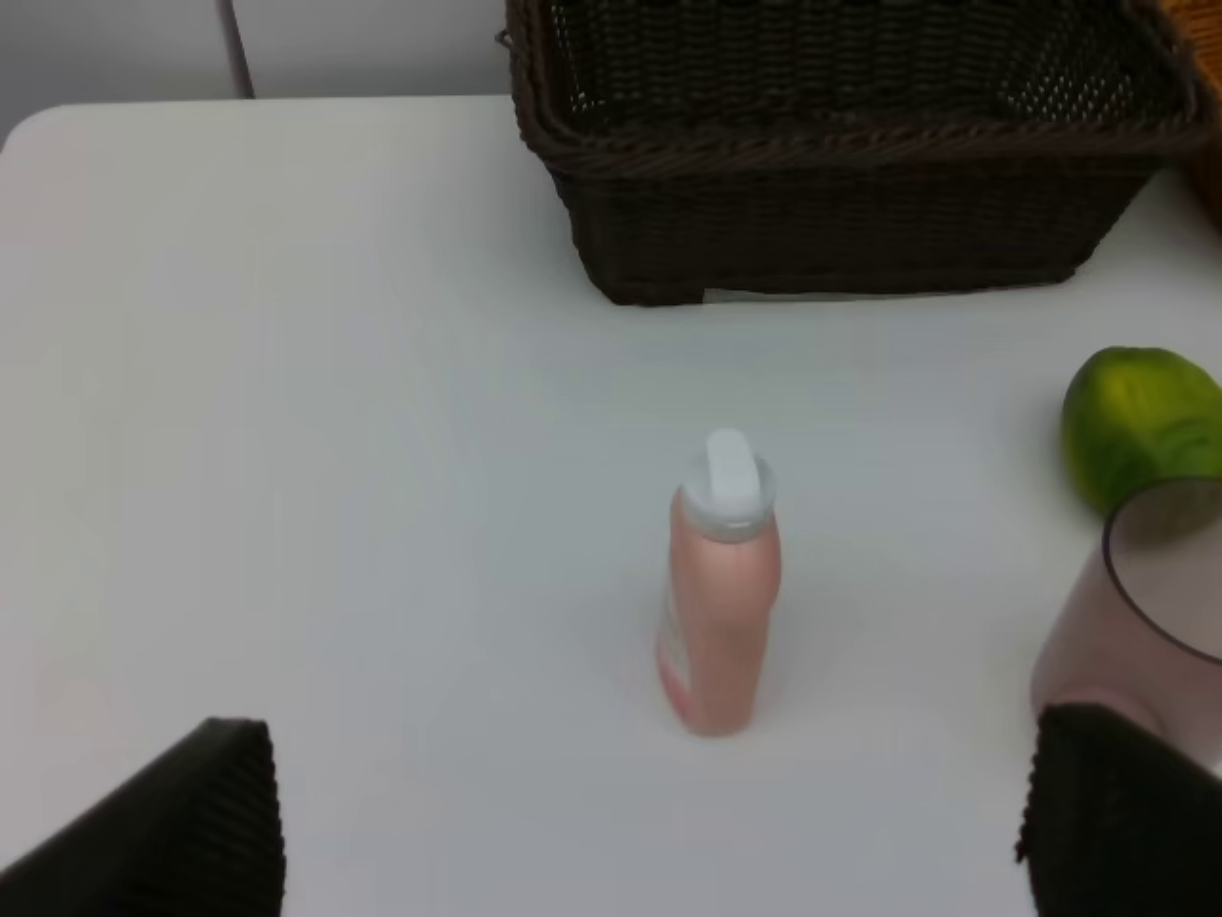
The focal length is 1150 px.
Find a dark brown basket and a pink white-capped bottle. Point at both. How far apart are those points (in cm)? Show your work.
Dark brown basket: at (841, 211), depth ≈ 48.6 cm
Pink white-capped bottle: at (720, 598), depth ≈ 34.3 cm
Offset across the image ≈ 15.9 cm
Depth offset = 48.6 − 34.3 = 14.3 cm
Straight-line distance = √(offset across the image² + depth offset²) = √(15.9² + 14.3²) = 21.4 cm
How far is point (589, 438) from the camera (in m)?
0.488
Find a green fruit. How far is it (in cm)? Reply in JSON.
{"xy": [1144, 425], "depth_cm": 43.4}
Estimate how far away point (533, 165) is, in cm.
60.4
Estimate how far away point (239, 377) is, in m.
0.504
